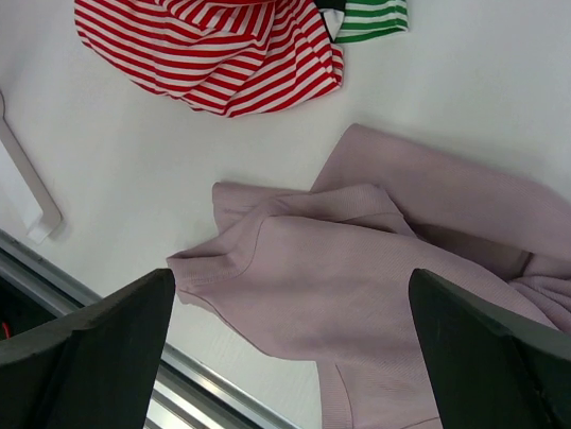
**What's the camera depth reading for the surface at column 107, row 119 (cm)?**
42.2

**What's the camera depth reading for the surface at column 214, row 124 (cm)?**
37.9

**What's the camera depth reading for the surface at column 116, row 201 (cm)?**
41.5

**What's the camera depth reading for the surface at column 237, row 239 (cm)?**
36.3

